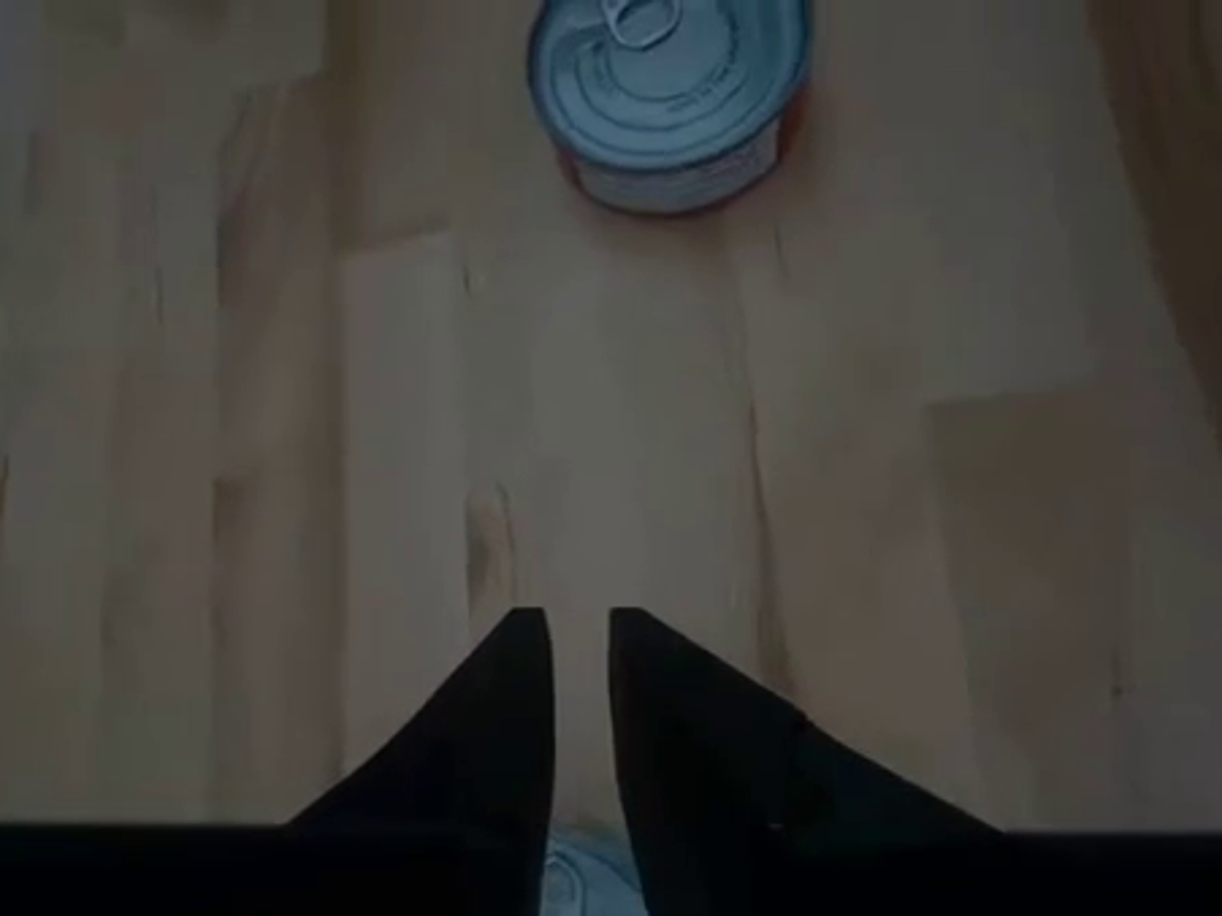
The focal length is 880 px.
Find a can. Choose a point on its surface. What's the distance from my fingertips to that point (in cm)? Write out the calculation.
Where the fingertips would meet: pixel (579, 642), depth ~ 10.9 cm
Can: pixel (667, 79), depth ~ 26.1 cm
Forward = object depth - fingertip depth = 26.1 - 10.9 = 15.2 cm
Right of the fingertips ~ 4.1 cm
Down from the fingertips ~ -14.1 cm
Distance = sqrt(forward**2 + right**2 + down**2) = sqrt(15.2**2 + 4.1**2 + (-14.1)**2) = 21.1 cm
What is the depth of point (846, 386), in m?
0.26
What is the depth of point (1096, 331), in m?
0.24
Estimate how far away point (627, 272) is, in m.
0.28
